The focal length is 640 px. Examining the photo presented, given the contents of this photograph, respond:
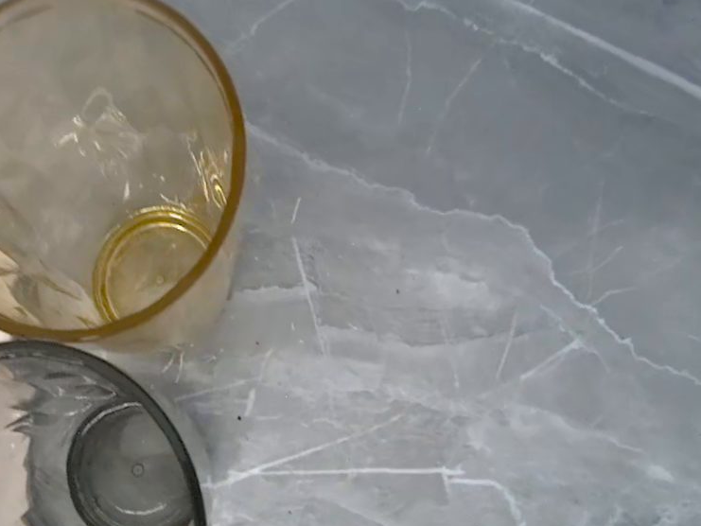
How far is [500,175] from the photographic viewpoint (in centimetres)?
31.0

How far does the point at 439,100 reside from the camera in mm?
314

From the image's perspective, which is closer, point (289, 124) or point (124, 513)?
point (124, 513)

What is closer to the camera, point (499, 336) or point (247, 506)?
point (247, 506)

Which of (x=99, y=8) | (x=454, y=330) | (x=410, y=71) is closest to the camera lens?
(x=99, y=8)

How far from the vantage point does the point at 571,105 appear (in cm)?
32.1

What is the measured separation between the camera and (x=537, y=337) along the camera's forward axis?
0.296m

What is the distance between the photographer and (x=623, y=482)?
0.287m

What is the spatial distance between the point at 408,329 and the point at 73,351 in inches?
7.03

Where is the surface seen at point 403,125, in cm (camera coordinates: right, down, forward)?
(2.0, -5.7, 30.9)

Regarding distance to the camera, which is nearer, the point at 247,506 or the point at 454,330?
the point at 247,506

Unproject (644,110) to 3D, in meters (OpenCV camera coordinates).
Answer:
(0.125, -0.061, 0.325)

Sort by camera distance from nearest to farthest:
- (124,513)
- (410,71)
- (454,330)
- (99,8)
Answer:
(99,8) → (124,513) → (454,330) → (410,71)

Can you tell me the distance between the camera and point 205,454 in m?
0.265

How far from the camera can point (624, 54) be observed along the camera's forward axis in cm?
33.0

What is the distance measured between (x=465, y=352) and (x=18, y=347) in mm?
202

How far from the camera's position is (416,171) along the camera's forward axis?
0.305m

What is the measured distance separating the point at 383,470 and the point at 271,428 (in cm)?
5.1

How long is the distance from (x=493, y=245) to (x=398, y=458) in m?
0.097

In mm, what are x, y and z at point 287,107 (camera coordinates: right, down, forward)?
(-32, -66, 304)

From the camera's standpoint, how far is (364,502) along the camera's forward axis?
270 millimetres

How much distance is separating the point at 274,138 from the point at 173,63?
0.139 m

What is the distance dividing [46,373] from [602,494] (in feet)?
0.779
